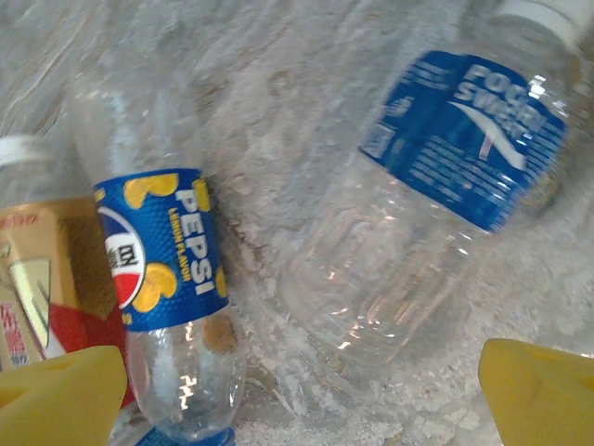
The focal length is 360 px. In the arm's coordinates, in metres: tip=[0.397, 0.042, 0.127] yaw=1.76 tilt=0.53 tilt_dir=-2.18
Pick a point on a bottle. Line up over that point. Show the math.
Bottle: at (465, 139)
Spot straight below the gripper: (378, 273)
Gap right in the image ≈ 0.040 m
Gap up in the image ≈ 0.060 m
Image right, in the arm's axes = (cos(yaw), sin(yaw)) = (cos(1.76), sin(1.76)) = (-0.188, 0.982)
Image up, in the arm's axes = (-sin(yaw), cos(yaw)) = (-0.982, -0.188)
Move = gap right · image right + gap up · image up = 0.040 · (-0.188, 0.982) + 0.060 · (-0.982, -0.188) = (-0.066, 0.028) m
Target = tip + move = (0.397, 0.042) + (-0.066, 0.028) = (0.331, 0.070) m
Distance to move = √((-0.066)² + 0.028²) = 0.072 m
Already lined up (within 0.02 m)? 0.072 ≥ 0.02, so no
